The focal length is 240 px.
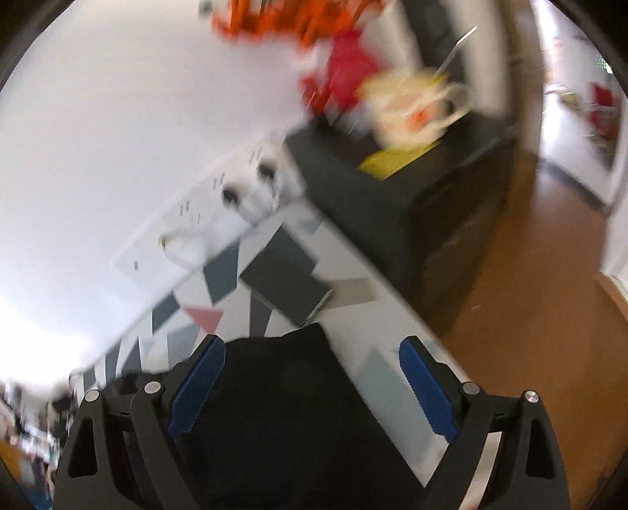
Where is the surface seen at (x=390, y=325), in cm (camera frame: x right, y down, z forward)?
(10.5, 7.8, 29.8)

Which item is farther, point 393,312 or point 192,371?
point 393,312

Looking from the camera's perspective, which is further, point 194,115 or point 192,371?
point 194,115

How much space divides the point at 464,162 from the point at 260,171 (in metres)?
0.360

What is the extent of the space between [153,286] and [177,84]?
1.424 ft

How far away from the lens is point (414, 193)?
23.1 centimetres

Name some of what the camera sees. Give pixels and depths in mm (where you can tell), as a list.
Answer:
- mug (412, 114)
- table (353, 251): 388 mm
- patterned tabletop (353, 275): 362 mm
- dark cabinet (412, 188): 235 mm
- white wall (98, 137)

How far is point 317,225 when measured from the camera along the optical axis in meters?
0.452

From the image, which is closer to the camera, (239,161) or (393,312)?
(393,312)

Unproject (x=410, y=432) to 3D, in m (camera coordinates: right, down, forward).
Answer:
(0.117, 0.196, 0.216)

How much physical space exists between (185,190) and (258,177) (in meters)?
0.146

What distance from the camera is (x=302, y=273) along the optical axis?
1.277 feet

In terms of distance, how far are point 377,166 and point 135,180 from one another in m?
0.393

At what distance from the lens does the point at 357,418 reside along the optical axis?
0.235 meters

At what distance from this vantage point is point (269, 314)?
375 mm

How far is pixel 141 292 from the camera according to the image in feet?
1.539

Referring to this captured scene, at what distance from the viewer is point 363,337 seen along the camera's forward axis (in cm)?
30.2

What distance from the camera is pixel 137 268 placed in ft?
1.417
